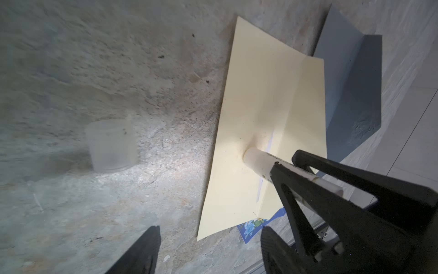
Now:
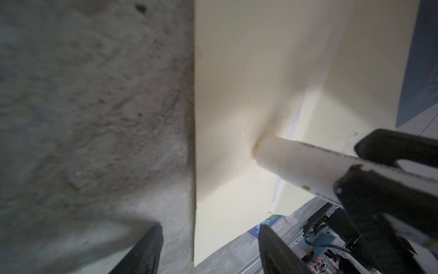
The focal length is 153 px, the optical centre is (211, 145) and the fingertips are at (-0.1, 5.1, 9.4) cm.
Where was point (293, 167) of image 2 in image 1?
[258, 164]
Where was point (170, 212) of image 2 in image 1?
[194, 181]
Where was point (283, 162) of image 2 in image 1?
[254, 161]
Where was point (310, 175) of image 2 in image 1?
[264, 168]
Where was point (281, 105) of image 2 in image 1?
[261, 129]
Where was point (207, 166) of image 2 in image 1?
[218, 155]
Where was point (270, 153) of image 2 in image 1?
[250, 156]
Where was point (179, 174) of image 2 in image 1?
[204, 156]
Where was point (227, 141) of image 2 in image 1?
[231, 142]
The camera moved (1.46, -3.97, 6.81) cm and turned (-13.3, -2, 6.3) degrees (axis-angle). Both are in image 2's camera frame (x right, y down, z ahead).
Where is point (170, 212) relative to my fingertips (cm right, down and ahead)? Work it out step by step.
Same point in image 1: (194, 181)
Lens distortion: small
Corrected for the turn = (194, 181) rotated by (13.3, 2, -6.3) degrees = (202, 146)
Parallax in y = 146 − 212 = -66 px
Pixels from centre = 146 − 145 = 1 px
Depth = (focal length × move down − pixels from centre × move ahead) ÷ parallax = (153 × (-3.97) − 1 × 6.81) ÷ (-66) = (-607.41 − 6.81) ÷ (-66) = -614.22 ÷ (-66) = 9.3 cm
Right of the camera ≈ -2.5 cm
Down from the camera ≈ 3.8 cm
From the fingertips = (right, down, depth) − fingertips = (-2.5, 3.8, 9.3) − (-0.1, 5.1, 9.4) = (-2.4, -1.3, -0.1) cm
Between the fingers? maybe
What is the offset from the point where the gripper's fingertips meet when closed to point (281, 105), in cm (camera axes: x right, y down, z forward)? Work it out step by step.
Same point in image 1: (261, 129)
Lens distortion: small
Corrected for the turn = (261, 129) rotated by (13.3, 2, -6.3) degrees = (266, 85)
Parallax in y = 85 − 105 = -20 px
Pixels from centre = 85 − 145 = -60 px
Depth = (focal length × move down − pixels from centre × move ahead) ÷ parallax = (153 × (-3.97) − (-60) × 6.81) ÷ (-20) = (-607.41 − (-408.6)) ÷ (-20) = -198.81 ÷ (-20) = 9.9 cm
Right of the camera ≈ 4.6 cm
Down from the camera ≈ -2.4 cm
From the fingertips = (right, down, depth) − fingertips = (4.6, -2.4, 9.9) − (-0.1, 5.1, 9.4) = (4.7, -7.5, 0.5) cm
Between the fingers? no
